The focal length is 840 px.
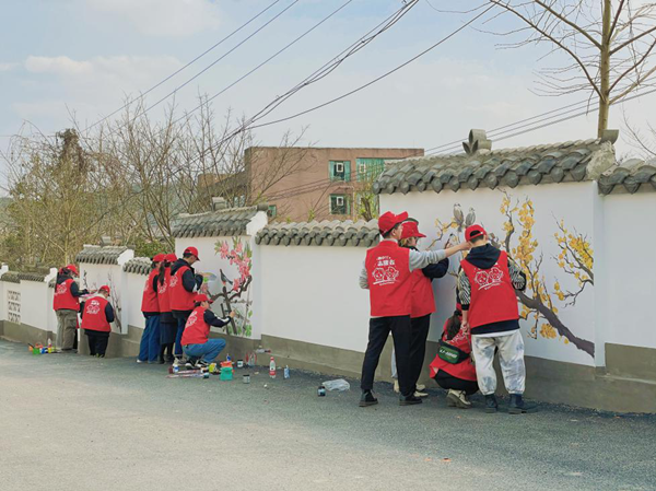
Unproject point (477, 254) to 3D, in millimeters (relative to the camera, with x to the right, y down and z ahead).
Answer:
(1403, 82, 7875)

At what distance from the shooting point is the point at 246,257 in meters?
13.0

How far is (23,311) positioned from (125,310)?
857cm

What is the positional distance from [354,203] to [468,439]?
35.4 meters

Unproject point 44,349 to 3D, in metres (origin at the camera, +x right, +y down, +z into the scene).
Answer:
(-6.59, 2.41, 19.47)

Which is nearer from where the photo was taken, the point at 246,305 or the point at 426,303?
the point at 426,303

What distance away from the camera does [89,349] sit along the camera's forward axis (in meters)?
19.9

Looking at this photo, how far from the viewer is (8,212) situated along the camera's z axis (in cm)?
3134

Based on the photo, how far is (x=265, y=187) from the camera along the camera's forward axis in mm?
25797

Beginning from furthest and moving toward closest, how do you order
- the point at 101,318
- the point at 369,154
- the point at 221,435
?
the point at 369,154, the point at 101,318, the point at 221,435

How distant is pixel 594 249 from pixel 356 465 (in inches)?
122

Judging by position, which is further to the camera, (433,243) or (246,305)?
(246,305)

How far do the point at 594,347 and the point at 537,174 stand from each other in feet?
5.63

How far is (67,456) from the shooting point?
6.67 m

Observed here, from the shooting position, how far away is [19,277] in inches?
986

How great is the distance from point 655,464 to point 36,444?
4983 millimetres

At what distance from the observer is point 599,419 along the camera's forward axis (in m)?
7.30

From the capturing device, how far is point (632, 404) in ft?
24.1

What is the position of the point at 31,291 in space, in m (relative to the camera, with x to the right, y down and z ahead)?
(-8.62, 1.33, 24.31)

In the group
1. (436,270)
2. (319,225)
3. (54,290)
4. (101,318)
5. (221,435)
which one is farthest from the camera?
(54,290)

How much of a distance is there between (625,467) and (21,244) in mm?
29441

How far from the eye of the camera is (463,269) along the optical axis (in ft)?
26.3

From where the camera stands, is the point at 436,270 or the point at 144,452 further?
the point at 436,270
